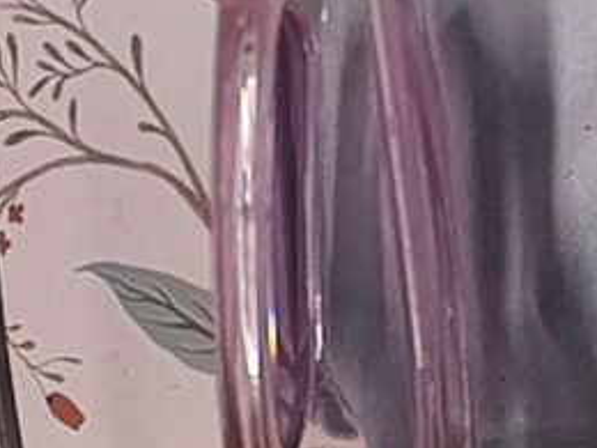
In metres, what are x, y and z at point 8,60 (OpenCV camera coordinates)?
(-0.056, -0.030, 0.141)

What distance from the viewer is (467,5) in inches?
4.38

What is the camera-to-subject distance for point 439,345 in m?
0.114

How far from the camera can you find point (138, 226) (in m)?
0.136

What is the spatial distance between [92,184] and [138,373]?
0.035 m

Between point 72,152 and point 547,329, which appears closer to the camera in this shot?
point 547,329

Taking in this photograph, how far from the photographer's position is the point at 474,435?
11.6cm

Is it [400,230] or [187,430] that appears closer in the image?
[400,230]

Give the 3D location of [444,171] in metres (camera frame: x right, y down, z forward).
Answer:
(0.021, -0.008, 0.114)

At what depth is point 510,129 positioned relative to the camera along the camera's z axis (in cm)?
11.1

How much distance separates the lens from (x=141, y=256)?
0.446 ft

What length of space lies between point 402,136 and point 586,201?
2.9 centimetres

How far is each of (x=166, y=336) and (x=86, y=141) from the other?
3.7 centimetres

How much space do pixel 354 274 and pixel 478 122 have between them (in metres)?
0.029

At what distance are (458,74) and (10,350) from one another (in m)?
0.099

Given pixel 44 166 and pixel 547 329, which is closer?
pixel 547 329

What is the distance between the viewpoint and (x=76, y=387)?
0.143 meters

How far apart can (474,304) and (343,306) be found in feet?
0.064

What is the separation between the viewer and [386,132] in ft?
0.371

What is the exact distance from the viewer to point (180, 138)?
13.2 cm

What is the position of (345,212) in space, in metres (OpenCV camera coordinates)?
(0.007, -0.002, 0.116)
